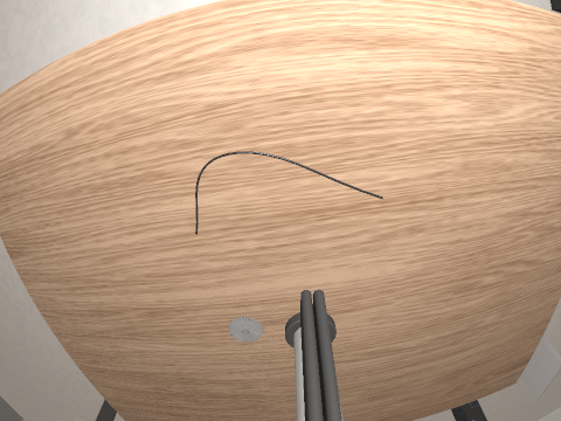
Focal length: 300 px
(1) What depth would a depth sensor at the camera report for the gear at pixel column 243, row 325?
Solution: Approximately 48.9 cm.
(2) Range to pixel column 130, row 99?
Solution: Approximately 35.1 cm.
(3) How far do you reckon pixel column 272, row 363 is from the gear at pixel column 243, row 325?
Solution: Approximately 12.8 cm.
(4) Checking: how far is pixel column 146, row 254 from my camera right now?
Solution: Approximately 44.4 cm.
